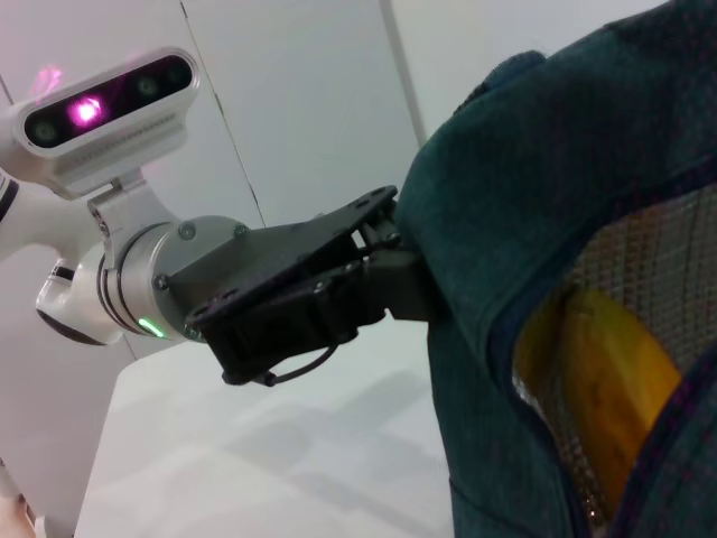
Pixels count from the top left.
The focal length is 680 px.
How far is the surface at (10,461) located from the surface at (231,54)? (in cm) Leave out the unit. 92.6
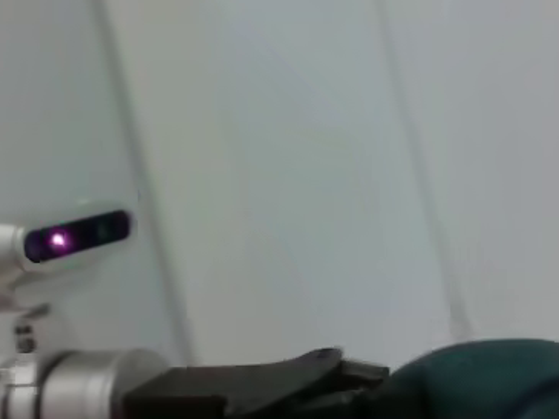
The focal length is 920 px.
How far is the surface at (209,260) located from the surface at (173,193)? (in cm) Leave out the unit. 13.4
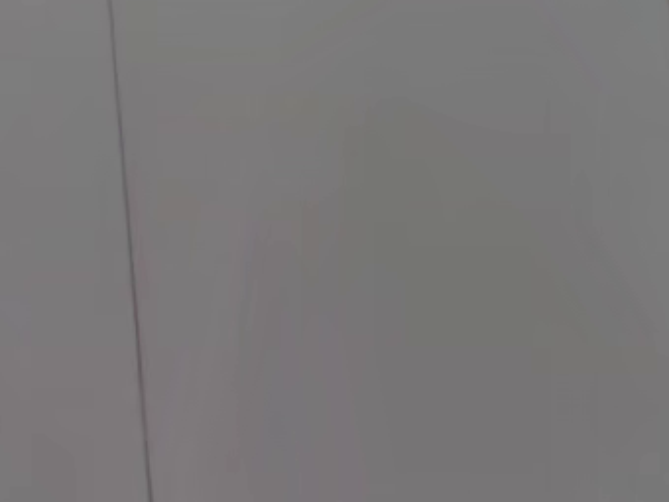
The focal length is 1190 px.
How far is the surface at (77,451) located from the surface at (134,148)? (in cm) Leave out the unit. 19.4
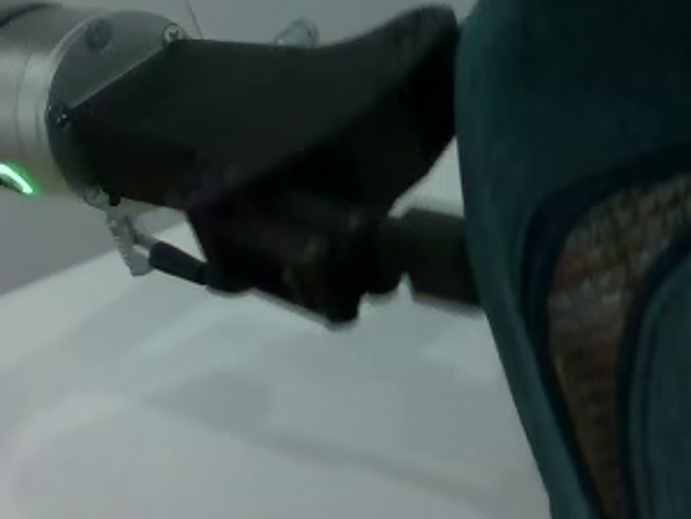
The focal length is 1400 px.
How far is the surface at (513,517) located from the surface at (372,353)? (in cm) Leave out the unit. 12.1
